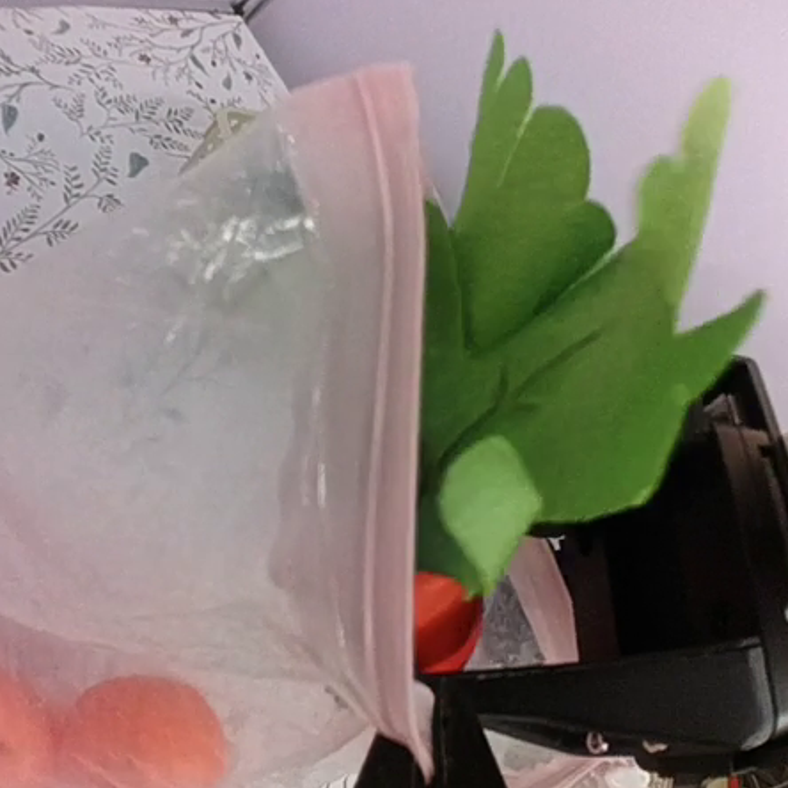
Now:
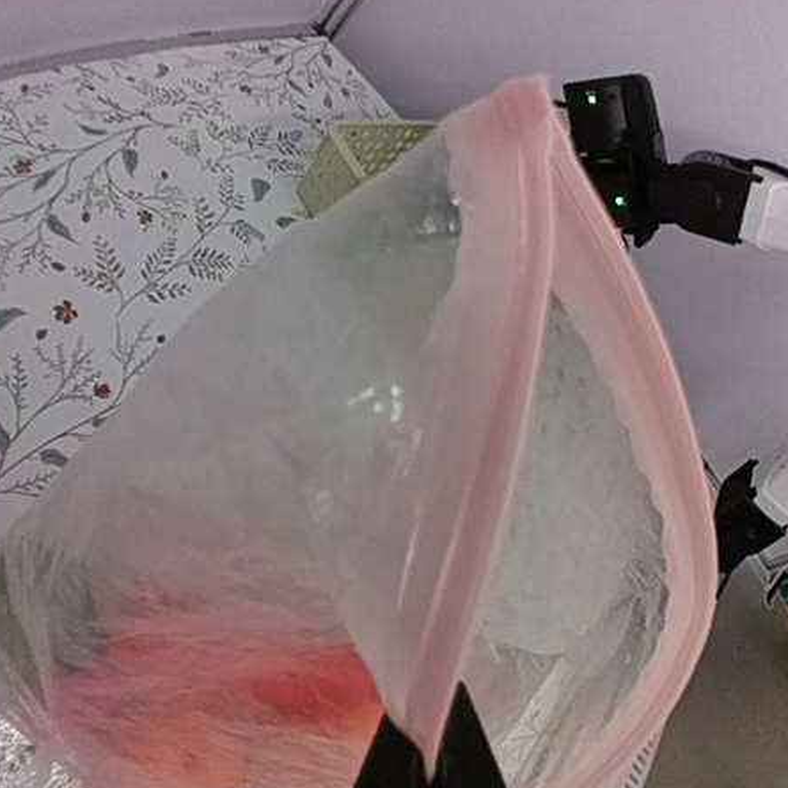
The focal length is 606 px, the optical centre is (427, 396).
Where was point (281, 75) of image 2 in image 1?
[185, 49]
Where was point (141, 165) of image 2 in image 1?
[18, 124]
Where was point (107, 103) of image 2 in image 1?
out of view
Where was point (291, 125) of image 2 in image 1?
[184, 102]
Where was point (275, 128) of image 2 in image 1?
[166, 103]
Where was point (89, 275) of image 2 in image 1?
out of view
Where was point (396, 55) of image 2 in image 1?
[309, 46]
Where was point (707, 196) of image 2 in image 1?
moved
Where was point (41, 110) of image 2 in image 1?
out of view
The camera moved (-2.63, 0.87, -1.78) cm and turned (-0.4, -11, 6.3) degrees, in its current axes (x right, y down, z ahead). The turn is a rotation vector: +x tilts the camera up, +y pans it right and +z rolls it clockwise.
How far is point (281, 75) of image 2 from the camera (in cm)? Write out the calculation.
Same point in image 1: (185, 49)
Lens distortion: too large to triangulate
Depth ≈ 58.9 cm
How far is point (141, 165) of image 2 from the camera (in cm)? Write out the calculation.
Same point in image 1: (18, 124)
Lens distortion: too large to triangulate
Depth ≈ 42.7 cm
